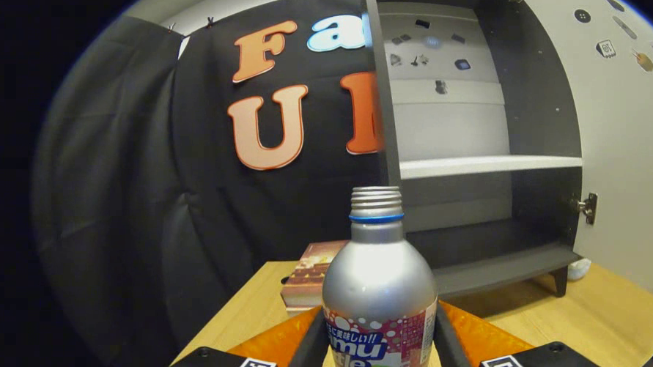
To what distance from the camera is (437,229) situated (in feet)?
1.643

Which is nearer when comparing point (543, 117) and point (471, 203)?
point (543, 117)

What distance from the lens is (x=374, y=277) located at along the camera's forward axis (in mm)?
95

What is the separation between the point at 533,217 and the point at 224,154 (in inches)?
40.35

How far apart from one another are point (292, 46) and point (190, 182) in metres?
0.706

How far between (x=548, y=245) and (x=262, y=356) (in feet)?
1.623

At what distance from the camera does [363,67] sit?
0.711 m

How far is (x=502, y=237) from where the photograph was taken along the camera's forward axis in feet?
1.230

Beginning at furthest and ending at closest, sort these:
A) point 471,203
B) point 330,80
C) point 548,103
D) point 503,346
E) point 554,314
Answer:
point 330,80 > point 471,203 > point 548,103 > point 554,314 > point 503,346

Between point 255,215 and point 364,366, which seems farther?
point 255,215

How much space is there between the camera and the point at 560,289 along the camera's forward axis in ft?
0.793

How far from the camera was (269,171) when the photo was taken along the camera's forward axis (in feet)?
2.646

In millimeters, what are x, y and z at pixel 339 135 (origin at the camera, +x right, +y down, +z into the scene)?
(38, -176, 738)

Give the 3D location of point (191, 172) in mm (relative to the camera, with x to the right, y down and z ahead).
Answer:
(-551, -61, 838)

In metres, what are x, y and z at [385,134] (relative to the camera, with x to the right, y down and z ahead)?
(0.068, -0.067, 0.268)

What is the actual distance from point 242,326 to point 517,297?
0.625 meters

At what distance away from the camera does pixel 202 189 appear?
2.825 feet

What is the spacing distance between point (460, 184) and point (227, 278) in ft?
3.094

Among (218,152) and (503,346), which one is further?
(218,152)

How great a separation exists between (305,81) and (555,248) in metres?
0.890

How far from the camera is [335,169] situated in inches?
29.52

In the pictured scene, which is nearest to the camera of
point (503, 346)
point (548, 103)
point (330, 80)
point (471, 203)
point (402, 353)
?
point (503, 346)

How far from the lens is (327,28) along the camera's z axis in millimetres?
742
